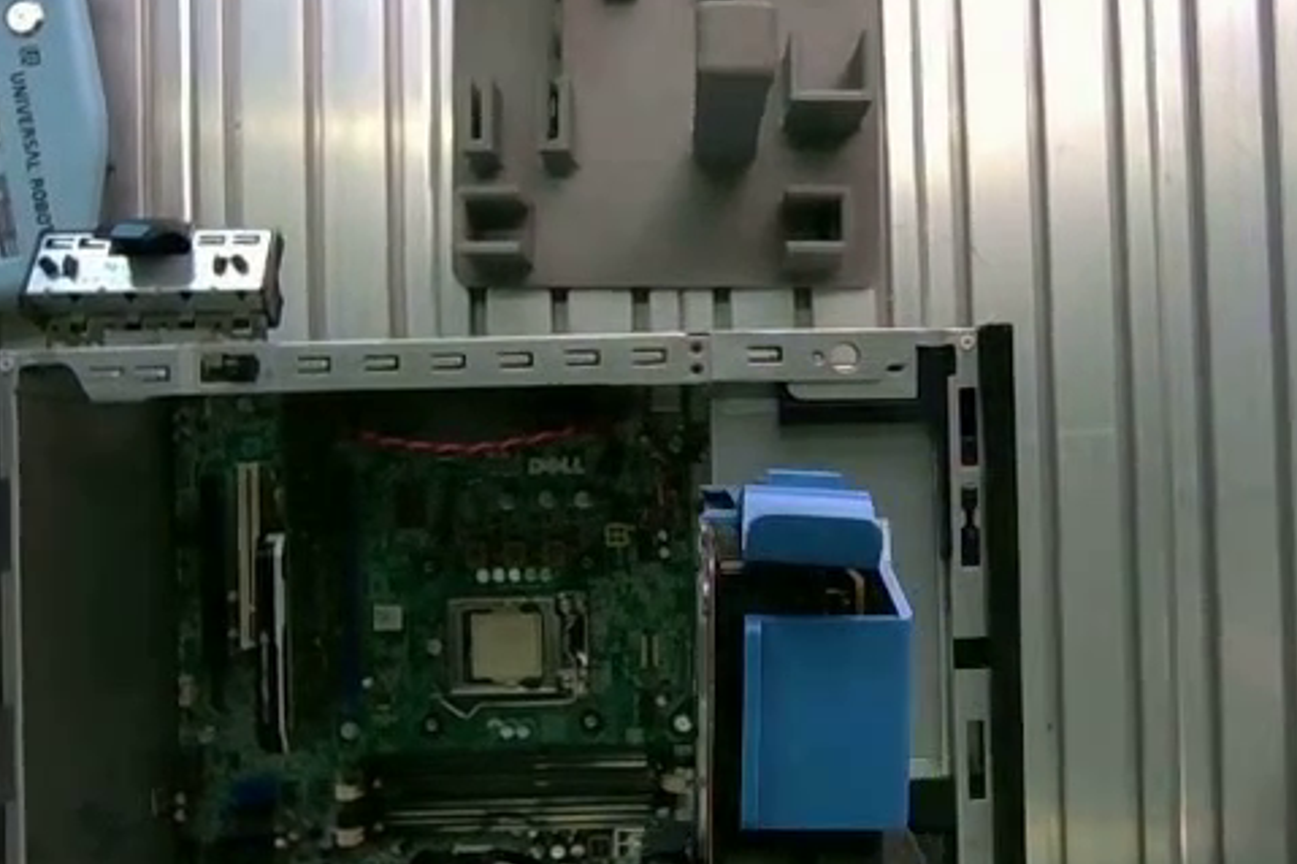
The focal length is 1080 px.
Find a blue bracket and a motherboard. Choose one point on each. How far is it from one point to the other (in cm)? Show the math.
Blue bracket: at (824, 675), depth ≈ 12.7 cm
Motherboard: at (440, 583), depth ≈ 50.3 cm
Offset across the image ≈ 15.0 cm
Depth offset = 50.3 - 12.7 = 37.6 cm
Distance = √(offset across the image² + depth offset²) = √(15.0² + 37.6²) = 40.5 cm
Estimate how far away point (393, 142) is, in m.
0.52
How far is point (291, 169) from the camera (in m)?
0.52
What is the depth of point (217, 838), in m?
0.49
